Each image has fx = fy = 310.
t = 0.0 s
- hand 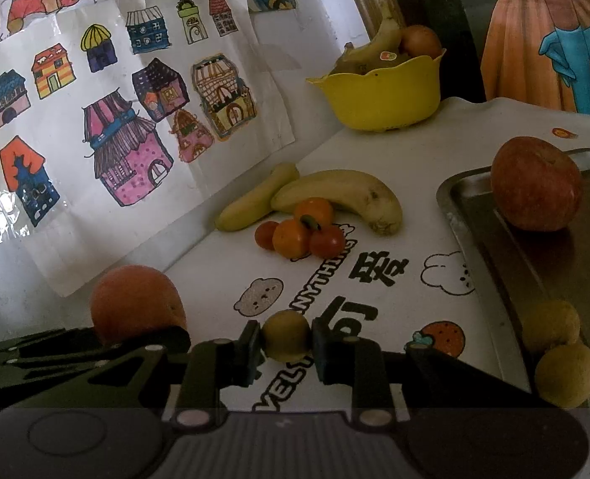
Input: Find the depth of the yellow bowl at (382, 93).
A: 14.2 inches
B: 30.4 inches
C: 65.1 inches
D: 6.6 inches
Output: A
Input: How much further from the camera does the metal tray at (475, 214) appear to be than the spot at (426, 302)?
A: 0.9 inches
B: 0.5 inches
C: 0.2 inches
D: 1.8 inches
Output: D
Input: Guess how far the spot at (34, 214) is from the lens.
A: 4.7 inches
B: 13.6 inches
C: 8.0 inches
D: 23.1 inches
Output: C
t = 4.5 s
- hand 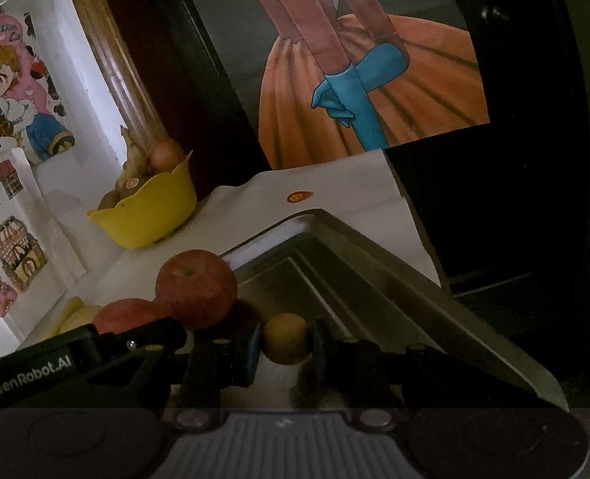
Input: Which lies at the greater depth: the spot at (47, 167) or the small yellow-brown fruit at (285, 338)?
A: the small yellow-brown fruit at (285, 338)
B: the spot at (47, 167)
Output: B
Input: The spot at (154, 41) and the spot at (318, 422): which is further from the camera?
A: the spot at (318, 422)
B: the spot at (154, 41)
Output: B
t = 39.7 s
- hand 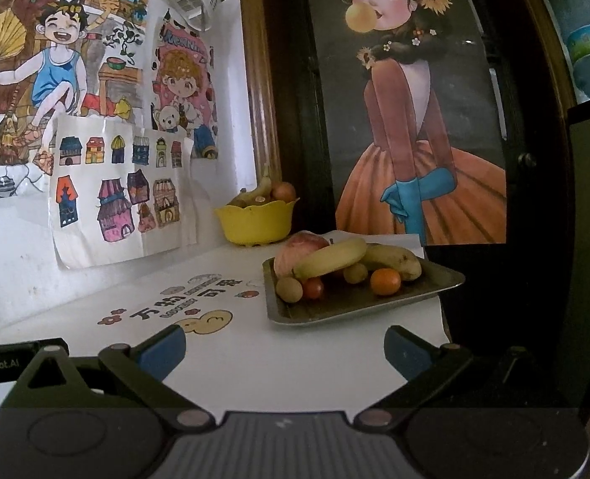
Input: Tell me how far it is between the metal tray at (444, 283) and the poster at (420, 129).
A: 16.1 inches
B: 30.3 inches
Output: B
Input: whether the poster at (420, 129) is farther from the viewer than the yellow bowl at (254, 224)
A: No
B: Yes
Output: B
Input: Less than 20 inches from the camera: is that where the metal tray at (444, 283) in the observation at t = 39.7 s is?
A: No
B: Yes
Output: B
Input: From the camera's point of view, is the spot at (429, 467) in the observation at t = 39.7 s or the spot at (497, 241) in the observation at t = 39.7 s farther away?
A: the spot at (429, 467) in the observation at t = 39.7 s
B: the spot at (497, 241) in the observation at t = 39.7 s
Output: B
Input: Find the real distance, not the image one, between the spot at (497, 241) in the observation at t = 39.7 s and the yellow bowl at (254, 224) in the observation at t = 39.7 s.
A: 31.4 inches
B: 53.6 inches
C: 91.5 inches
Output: A
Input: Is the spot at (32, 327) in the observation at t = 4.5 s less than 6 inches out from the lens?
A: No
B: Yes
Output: A
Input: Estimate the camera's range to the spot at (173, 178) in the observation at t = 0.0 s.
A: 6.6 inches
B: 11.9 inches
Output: B
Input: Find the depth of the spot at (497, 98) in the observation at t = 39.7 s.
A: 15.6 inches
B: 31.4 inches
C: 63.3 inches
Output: B
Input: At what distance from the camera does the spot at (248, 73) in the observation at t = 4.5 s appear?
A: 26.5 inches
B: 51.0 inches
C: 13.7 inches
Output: A
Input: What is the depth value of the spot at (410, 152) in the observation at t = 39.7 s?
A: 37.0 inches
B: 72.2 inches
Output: A
